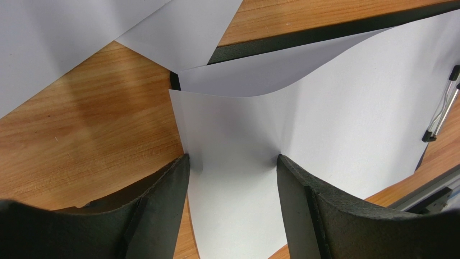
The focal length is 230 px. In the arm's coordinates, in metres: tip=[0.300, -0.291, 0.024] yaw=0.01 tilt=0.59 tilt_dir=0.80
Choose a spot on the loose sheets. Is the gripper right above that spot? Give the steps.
Loose sheets: pixel (65, 32)
Where the gripper would land: (223, 151)
Error right in the image ≈ -0.072 m
Error up in the image ≈ 0.078 m
Image right, in the arm's axes = (cos(yaw), sin(yaw)) = (cos(0.01), sin(0.01)) = (1.000, 0.010)
Image up, in the arm's axes = (-sin(yaw), cos(yaw)) = (-0.010, 1.000)
Move = error right · image right + error up · image up = -0.072 · (1.000, 0.010) + 0.078 · (-0.010, 1.000) = (-0.073, 0.077) m
Target = tip + move = (0.300, -0.291) + (-0.073, 0.077) = (0.227, -0.214) m
Distance to move = √((-0.073)² + 0.077²) = 0.106 m
Lined up (within 0.02 m)? 0.106 ≥ 0.02, so no
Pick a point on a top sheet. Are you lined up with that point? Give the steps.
Top sheet: pixel (324, 124)
Where the gripper would land: (223, 151)
Error right in the image ≈ 0.091 m
Error up in the image ≈ 0.003 m
Image right, in the arm's axes = (cos(yaw), sin(yaw)) = (cos(0.01), sin(0.01)) = (1.000, 0.010)
Image up, in the arm's axes = (-sin(yaw), cos(yaw)) = (-0.010, 1.000)
Move = error right · image right + error up · image up = 0.091 · (1.000, 0.010) + 0.003 · (-0.010, 1.000) = (0.091, 0.004) m
Target = tip + move = (0.300, -0.291) + (0.091, 0.004) = (0.391, -0.287) m
Distance to move = √(0.091² + 0.004²) = 0.091 m
Lined up (within 0.02 m)? 0.091 ≥ 0.02, so no
